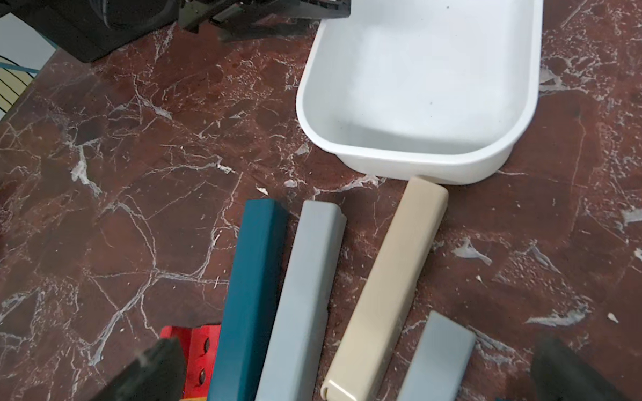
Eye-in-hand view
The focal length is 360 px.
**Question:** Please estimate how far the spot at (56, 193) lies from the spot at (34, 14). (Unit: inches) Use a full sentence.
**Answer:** Measured in 3D, the distance from the spot at (56, 193) to the spot at (34, 14) is 8.0 in.

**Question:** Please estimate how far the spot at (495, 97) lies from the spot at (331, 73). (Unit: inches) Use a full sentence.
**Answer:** Measured in 3D, the distance from the spot at (495, 97) to the spot at (331, 73) is 5.4 in.

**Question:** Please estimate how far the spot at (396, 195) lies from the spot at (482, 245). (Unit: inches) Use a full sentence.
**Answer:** Measured in 3D, the distance from the spot at (396, 195) to the spot at (482, 245) is 2.8 in.

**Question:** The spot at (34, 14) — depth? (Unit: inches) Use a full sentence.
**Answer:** Relative to the camera, the spot at (34, 14) sits at a depth of 17.4 in.

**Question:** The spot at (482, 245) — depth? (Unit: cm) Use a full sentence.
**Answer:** The spot at (482, 245) is at a depth of 24.7 cm.

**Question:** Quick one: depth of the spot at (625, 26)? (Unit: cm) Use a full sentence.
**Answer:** The spot at (625, 26) lies at roughly 25.3 cm from the camera.

